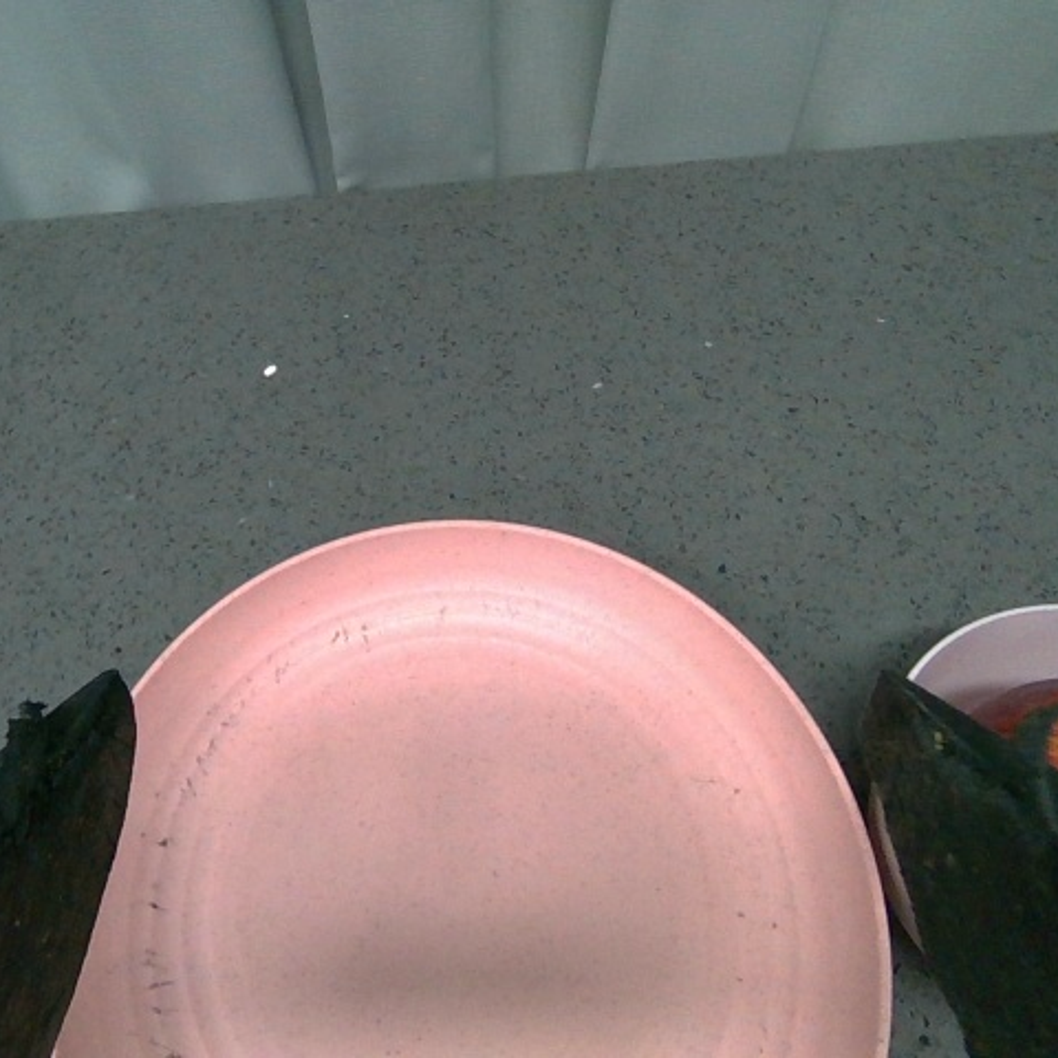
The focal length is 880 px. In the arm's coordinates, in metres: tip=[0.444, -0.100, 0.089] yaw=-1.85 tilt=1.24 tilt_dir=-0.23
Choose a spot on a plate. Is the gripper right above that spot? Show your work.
Plate: pixel (474, 794)
Going straight down, the gripper lands at: (507, 1039)
Offset right in the image ~ -0.005 m
Offset up in the image ~ 0.066 m
Image right, in the arm's axes = (cos(yaw), sin(yaw)) = (cos(-1.85), sin(-1.85)) = (-0.276, -0.961)
Image up, in the arm's axes = (-sin(yaw), cos(yaw)) = (0.961, -0.276)
Move = offset right * image right + offset up * image up = -0.005 * (-0.276, -0.961) + 0.066 * (0.961, -0.276) = (0.065, -0.013) m
New position = tip + move = (0.444, -0.100) + (0.065, -0.013) = (0.509, -0.113) m
Length of the move = sqrt(0.065**2 + (-0.013)**2) = 0.066 m
Lined up (within 0.02 m)? 0.066 >= 0.02, so no
